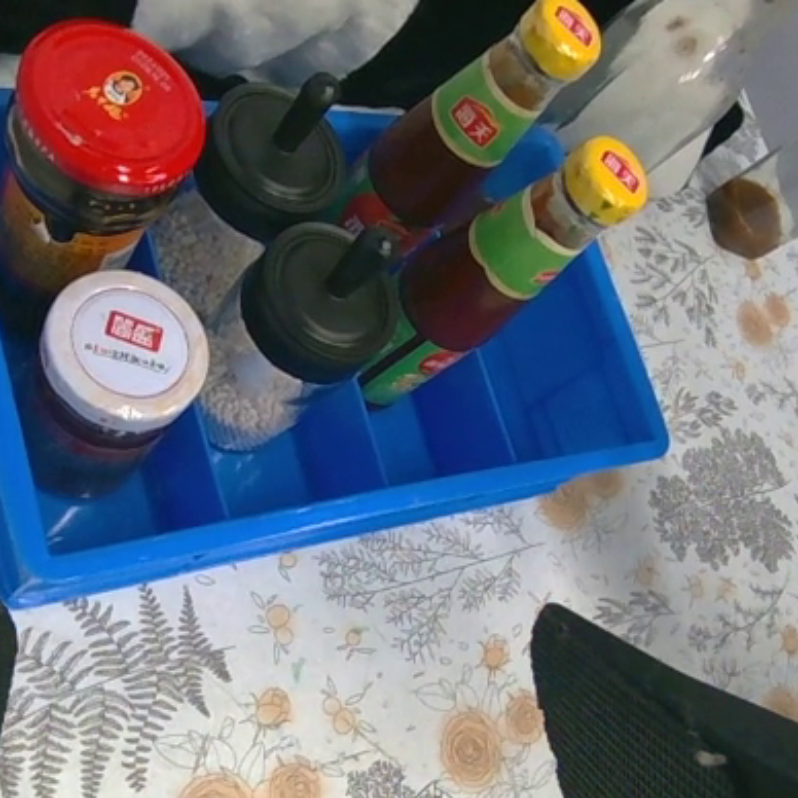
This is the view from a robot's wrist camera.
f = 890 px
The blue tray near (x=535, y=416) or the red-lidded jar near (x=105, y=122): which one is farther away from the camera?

The blue tray, it's more distant.

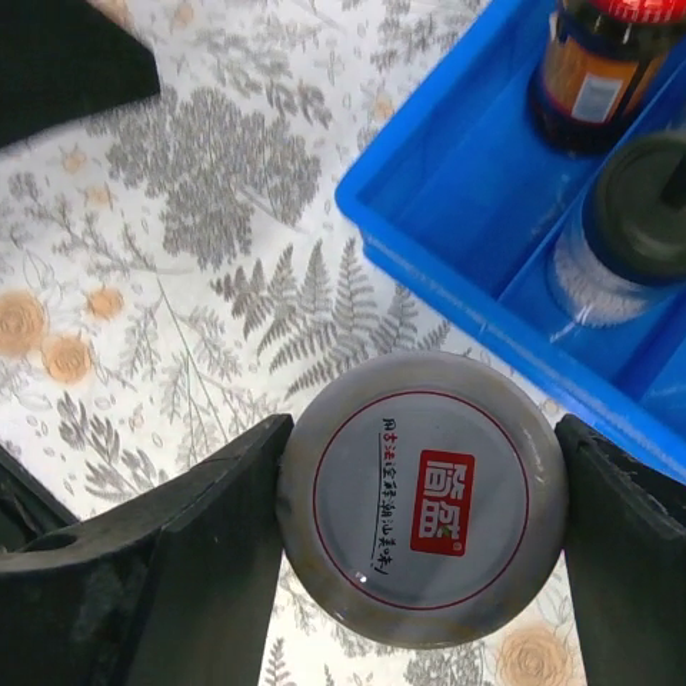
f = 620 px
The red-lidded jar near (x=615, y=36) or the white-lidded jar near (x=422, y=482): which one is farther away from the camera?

The red-lidded jar, it's more distant.

